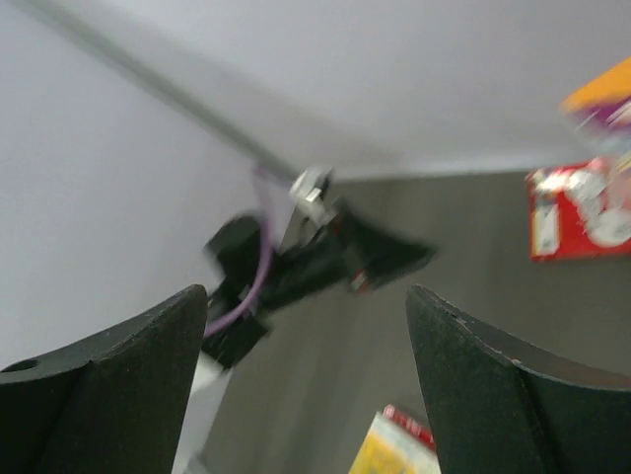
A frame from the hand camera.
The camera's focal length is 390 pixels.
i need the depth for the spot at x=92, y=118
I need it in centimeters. ~73.3 centimeters
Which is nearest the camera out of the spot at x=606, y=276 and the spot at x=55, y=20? the spot at x=606, y=276
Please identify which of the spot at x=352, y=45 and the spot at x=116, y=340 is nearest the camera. the spot at x=116, y=340
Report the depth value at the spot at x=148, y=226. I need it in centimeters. ~81.1 centimeters
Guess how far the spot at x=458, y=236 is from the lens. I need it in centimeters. ~65.5 centimeters
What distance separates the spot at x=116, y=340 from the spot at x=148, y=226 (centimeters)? ~78.5 centimeters
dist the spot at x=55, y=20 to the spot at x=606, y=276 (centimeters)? ~93.7 centimeters
